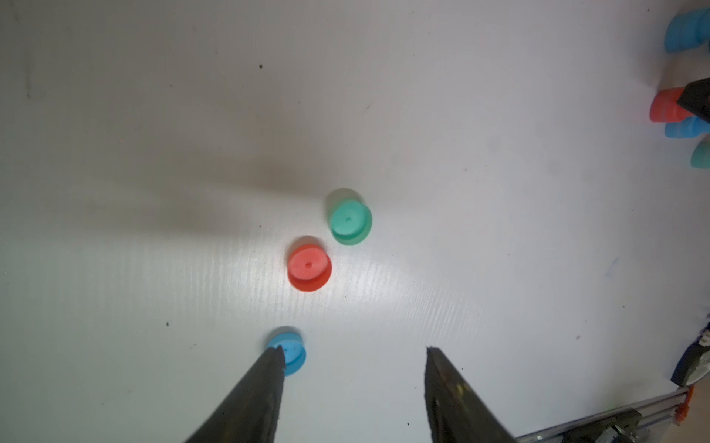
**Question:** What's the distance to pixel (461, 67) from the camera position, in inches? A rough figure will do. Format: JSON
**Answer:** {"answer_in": 6}

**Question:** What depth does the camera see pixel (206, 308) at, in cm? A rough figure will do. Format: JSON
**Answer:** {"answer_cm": 14}

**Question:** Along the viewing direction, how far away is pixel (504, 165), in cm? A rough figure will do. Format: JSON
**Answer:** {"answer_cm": 18}

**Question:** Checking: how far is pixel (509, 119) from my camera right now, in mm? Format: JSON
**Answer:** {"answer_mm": 174}

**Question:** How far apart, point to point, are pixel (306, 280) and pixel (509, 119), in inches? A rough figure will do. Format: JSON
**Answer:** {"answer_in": 7}

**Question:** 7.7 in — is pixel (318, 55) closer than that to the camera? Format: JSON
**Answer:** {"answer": true}

